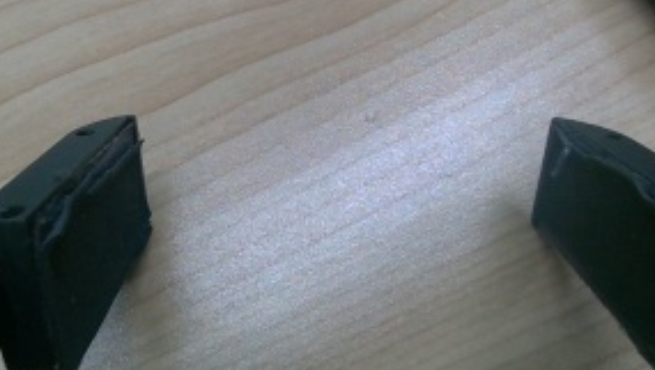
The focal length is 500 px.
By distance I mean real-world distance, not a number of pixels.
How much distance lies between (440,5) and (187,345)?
10.1cm

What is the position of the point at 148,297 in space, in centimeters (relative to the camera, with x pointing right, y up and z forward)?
(-3.5, -2.2, 9.8)

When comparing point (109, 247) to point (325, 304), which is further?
point (325, 304)

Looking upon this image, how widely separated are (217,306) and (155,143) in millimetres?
39

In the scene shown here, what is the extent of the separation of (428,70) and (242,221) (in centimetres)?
5.8

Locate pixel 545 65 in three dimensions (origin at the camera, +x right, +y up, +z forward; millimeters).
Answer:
(54, 30, 123)

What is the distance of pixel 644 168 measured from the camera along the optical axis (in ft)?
0.246

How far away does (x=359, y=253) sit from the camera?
0.104 metres

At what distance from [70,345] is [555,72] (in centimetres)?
11.7

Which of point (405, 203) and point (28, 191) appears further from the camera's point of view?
point (405, 203)

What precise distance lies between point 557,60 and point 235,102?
0.262 feet

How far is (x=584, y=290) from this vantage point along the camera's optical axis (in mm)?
104

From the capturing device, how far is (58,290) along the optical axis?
6.4cm

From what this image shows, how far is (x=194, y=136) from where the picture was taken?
0.111m

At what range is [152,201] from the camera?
0.345 ft

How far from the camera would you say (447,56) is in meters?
0.122

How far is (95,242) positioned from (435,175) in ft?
0.230

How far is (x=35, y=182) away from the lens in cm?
6.6

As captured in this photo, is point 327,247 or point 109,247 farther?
point 327,247

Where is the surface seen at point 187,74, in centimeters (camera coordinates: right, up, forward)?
(-3.4, 2.6, 11.6)

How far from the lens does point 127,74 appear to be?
0.378ft
